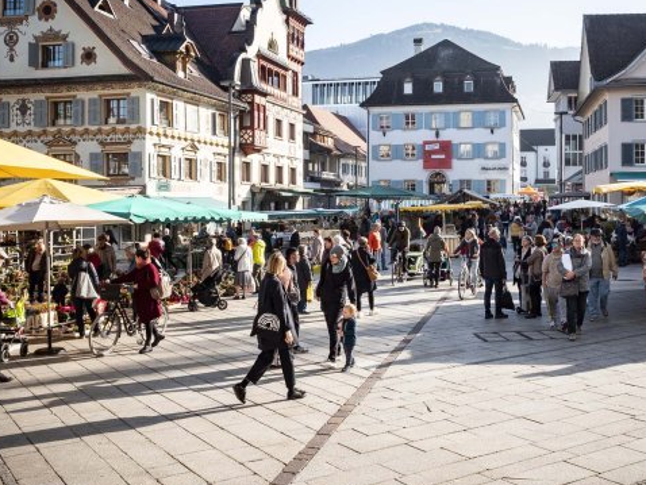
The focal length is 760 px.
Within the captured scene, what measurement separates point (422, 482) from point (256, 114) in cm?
3854

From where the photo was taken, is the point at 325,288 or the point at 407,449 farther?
the point at 325,288

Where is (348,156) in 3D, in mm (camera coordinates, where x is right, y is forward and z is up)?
(2340, 70636, 8047)

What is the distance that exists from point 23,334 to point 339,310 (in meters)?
6.02

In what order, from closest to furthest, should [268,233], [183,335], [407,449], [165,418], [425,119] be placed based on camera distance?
1. [407,449]
2. [165,418]
3. [183,335]
4. [268,233]
5. [425,119]

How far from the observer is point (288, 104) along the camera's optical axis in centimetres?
4977

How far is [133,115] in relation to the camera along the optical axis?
34.6 meters

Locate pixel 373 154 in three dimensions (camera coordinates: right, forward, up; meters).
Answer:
(4.20, 62.64, 7.26)

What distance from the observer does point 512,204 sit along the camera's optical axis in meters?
61.3

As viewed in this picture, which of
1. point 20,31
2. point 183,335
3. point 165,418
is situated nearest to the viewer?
point 165,418

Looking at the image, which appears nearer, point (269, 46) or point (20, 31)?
point (20, 31)

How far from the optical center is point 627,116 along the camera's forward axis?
40882 millimetres

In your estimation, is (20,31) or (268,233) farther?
(20,31)

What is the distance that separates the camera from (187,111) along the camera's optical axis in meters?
37.8

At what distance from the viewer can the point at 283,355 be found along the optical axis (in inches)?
359

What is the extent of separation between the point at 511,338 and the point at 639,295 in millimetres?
7591

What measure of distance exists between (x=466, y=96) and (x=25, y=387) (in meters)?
54.6

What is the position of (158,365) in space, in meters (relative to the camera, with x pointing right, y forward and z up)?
(-2.43, 11.76, -1.82)

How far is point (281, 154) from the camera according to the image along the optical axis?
48989 mm

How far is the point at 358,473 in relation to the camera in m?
6.63

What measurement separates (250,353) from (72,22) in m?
27.3

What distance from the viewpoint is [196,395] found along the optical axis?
9716 millimetres

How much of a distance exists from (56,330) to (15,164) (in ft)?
27.0
